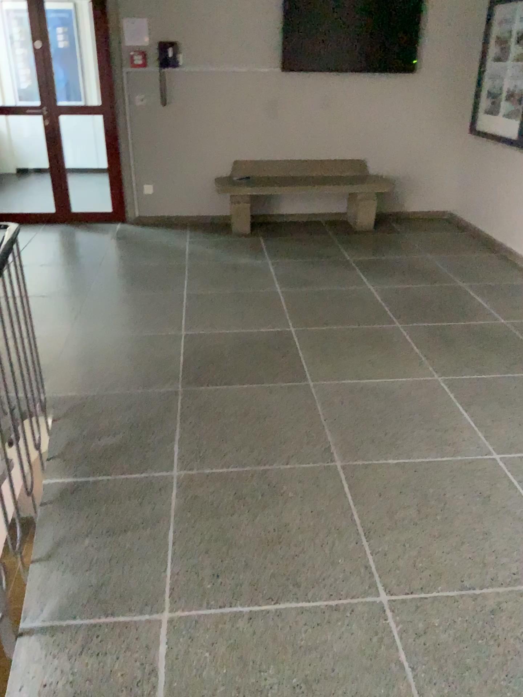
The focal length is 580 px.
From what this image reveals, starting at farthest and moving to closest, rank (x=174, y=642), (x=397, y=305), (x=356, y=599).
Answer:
1. (x=397, y=305)
2. (x=356, y=599)
3. (x=174, y=642)

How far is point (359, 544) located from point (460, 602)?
37 cm

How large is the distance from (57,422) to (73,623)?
1159 mm

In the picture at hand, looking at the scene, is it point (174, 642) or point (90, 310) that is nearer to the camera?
point (174, 642)

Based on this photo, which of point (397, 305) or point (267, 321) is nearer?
point (267, 321)

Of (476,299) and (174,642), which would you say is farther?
(476,299)

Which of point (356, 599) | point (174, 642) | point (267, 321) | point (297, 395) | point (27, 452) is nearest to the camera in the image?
point (174, 642)

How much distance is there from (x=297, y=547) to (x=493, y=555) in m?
0.68

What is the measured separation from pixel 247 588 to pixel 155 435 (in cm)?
94

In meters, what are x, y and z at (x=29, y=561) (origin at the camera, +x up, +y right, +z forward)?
(-0.74, -0.77, 1.94)

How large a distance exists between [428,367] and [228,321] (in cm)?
128

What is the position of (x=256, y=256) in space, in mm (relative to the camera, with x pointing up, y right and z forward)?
(724, -37, 4930)

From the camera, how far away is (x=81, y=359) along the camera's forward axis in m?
3.26

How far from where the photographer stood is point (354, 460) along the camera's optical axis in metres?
2.47

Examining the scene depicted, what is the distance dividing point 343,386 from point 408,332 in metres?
0.83

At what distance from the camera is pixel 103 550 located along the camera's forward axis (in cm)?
200

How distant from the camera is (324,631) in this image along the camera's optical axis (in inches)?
67.7

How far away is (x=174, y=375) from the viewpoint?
3109mm

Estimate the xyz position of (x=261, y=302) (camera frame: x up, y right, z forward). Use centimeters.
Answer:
(27, 1, 403)

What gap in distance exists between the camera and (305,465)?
2428 millimetres

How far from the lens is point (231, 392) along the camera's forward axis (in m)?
2.96

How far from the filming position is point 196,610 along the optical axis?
5.85 ft

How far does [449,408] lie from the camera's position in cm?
284
